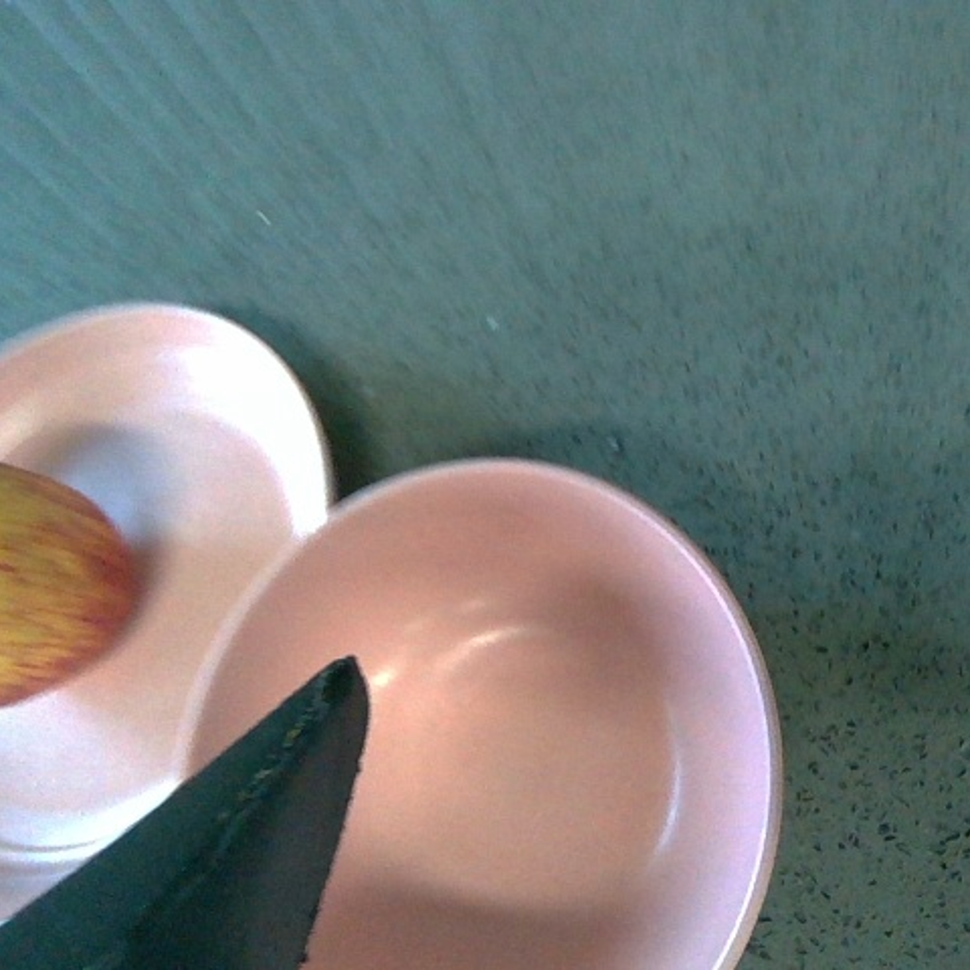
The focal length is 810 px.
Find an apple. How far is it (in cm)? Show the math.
Location: (23, 589)
Edges: (46, 475), (46, 690)
Size in the image = 690 − 475 = 215 px
True size ≈ 6.4 cm
Distance from the camera = focal length × true size / size in the image = 810 × 6.4 / 215 = 24.1 cm
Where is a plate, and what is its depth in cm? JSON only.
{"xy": [156, 403], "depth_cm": 30.0}
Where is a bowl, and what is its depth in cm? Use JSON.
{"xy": [496, 708], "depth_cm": 22.9}
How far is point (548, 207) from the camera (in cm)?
29.8
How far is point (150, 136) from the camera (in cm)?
38.4
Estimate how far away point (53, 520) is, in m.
0.234
